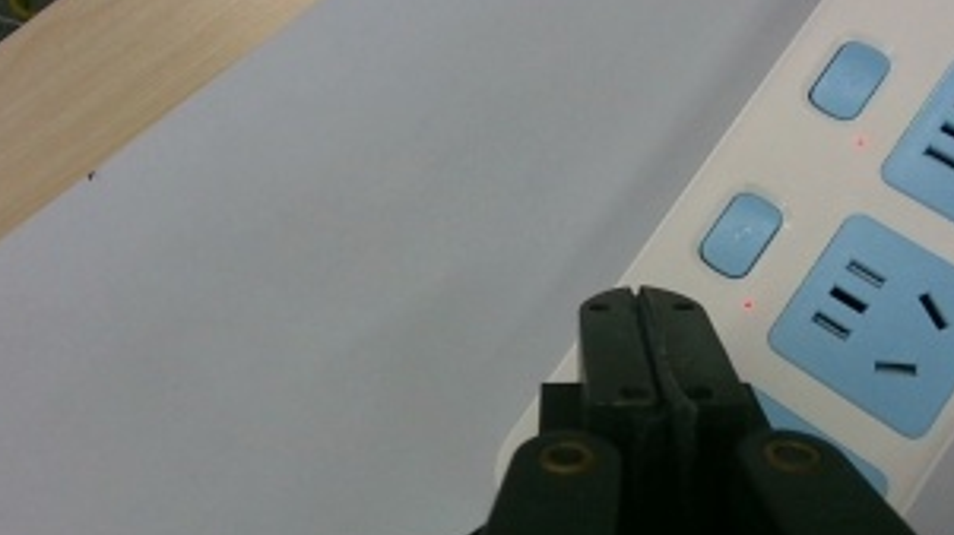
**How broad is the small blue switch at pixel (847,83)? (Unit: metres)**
0.012 m

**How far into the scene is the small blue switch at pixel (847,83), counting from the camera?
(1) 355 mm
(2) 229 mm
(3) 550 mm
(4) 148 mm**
4

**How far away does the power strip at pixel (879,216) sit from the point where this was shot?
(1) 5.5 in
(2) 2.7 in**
1

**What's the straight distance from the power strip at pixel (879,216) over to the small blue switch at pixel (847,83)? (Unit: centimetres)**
3.1 cm

